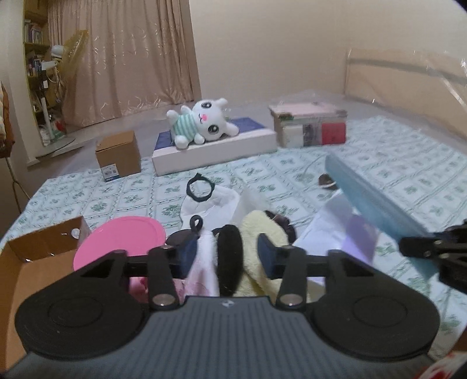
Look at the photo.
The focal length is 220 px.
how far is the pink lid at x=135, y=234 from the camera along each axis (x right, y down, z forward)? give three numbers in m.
-0.083, 0.046, 0.180
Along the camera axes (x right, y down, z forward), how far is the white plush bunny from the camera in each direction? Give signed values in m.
-0.075, -0.162, 0.575
